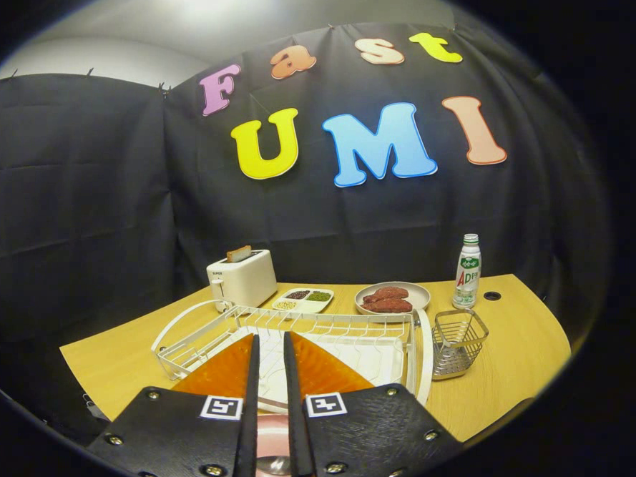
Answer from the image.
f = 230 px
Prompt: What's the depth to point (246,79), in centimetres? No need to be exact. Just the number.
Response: 81

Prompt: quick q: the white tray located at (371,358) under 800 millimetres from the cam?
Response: Yes

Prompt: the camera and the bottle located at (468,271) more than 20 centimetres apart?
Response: Yes

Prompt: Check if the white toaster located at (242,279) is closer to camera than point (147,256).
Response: Yes

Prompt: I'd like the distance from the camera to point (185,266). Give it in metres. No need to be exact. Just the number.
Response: 1.01

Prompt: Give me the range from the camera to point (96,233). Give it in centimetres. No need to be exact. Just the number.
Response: 62

